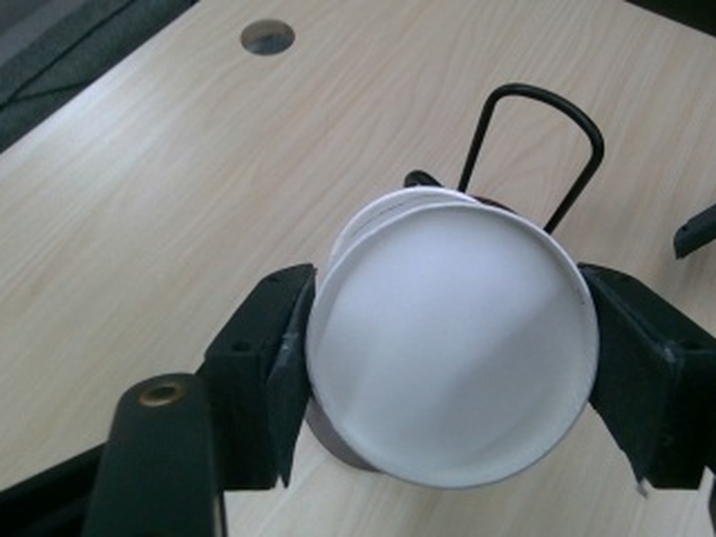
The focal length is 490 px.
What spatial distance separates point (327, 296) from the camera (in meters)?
0.084

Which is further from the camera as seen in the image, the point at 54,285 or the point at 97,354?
the point at 54,285

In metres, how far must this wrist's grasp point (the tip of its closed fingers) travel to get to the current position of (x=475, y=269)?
0.030

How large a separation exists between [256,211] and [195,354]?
112 millimetres

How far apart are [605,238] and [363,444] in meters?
0.325

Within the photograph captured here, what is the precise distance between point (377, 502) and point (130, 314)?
0.199 metres

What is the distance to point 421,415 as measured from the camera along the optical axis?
0.086 m

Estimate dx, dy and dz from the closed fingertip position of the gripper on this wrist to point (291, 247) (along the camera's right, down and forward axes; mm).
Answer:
(-66, -23, 241)

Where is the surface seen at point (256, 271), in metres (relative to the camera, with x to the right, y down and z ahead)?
(-0.070, 0.002, 0.345)

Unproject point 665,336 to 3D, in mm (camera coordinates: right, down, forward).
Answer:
(45, 10, 68)

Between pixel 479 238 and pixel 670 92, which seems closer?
pixel 479 238

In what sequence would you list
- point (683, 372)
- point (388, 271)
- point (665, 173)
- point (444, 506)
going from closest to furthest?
point (683, 372), point (388, 271), point (444, 506), point (665, 173)

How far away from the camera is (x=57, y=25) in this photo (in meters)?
1.507

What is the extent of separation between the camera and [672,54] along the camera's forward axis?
0.432 m

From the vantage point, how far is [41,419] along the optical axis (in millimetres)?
305

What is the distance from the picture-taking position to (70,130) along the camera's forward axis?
0.404 meters

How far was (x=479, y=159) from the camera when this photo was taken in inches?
15.14

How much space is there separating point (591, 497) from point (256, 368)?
0.282 metres

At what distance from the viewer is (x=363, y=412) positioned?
3.42 inches

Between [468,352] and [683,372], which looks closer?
[683,372]

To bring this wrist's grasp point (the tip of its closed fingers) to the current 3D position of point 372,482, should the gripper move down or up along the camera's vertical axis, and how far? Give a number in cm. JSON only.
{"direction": "down", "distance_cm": 11.7}

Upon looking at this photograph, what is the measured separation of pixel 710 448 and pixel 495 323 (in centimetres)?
3.7

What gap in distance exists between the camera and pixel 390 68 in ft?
1.410

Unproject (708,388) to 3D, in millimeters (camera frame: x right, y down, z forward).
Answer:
(50, 17, 64)

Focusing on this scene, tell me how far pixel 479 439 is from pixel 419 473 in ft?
0.041

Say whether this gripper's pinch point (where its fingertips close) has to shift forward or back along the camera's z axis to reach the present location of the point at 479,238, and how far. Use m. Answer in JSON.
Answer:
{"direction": "back", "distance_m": 0.030}

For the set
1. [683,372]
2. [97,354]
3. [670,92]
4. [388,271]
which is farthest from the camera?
[670,92]
